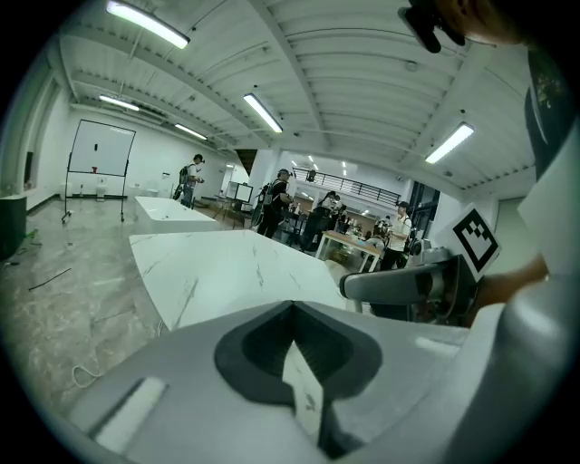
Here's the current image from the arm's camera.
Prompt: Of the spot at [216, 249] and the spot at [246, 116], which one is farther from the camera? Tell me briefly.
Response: Probably the spot at [246, 116].

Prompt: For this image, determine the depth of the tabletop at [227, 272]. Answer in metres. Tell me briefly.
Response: It's about 0.39 m away.

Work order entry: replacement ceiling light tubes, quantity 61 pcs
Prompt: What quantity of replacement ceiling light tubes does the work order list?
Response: 61 pcs

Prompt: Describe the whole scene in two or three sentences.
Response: A wide, fisheye view shows a large indoor room with white walls, a shiny floor and long ceiling lights. Pale tables stand in the middle, a whiteboard on a stand is at the left, and several people are standing in the background. Part of a gripper fills the foreground, and a person is partly visible close by at the right edge.

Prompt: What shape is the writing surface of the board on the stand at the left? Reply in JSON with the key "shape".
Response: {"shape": "rectangle"}

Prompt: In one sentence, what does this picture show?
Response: It shows a fisheye view from a gripper in a bright workspace with pale tables, a whiteboard and several people.

